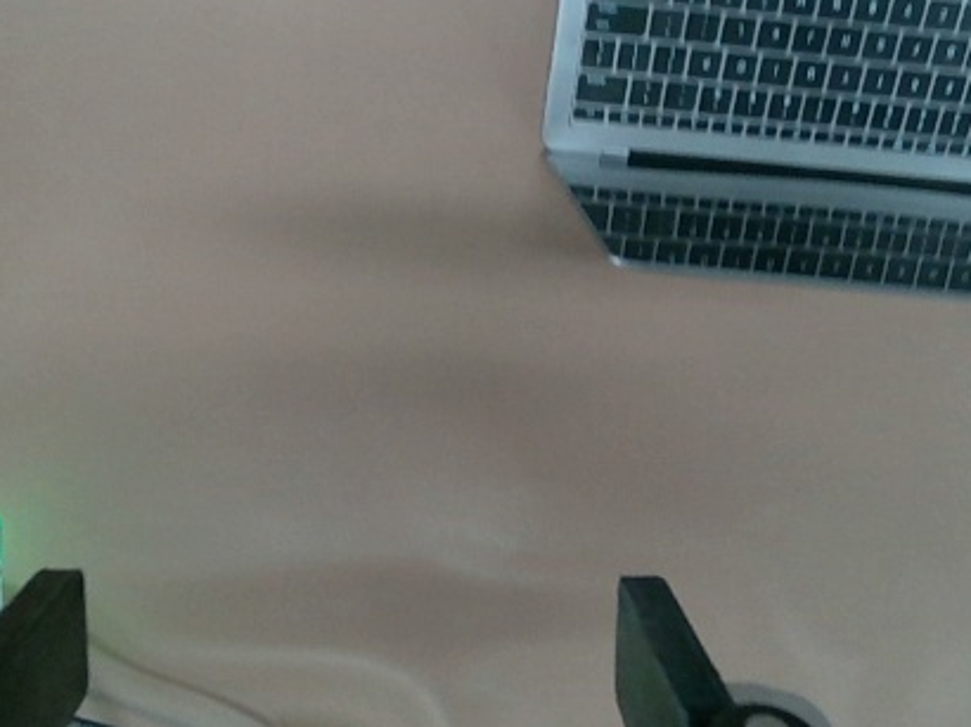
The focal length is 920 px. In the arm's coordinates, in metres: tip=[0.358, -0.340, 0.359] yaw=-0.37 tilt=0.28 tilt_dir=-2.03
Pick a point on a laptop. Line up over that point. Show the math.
Laptop: at (844, 24)
Going straight down, the gripper lands at: (407, 124)
Offset right in the image ≈ 0.227 m
Offset up in the image ≈ 0.051 m
Image right, in the arm's axes = (cos(yaw), sin(yaw)) = (cos(-0.37), sin(-0.37)) = (0.932, -0.362)
Image up, in the arm's axes = (-sin(yaw), cos(yaw)) = (0.362, 0.932)
Move = offset right × image right + offset up × image up = 0.227 × (0.932, -0.362) + 0.051 × (0.362, 0.932) = (0.230, -0.035) m
Target = tip + move = (0.358, -0.340) + (0.230, -0.035) = (0.588, -0.375) m
Length of the move = √(0.230² + (-0.035)²) = 0.233 m
Lined up before moving (within 0.02 m)? 0.233 ≥ 0.02, so no
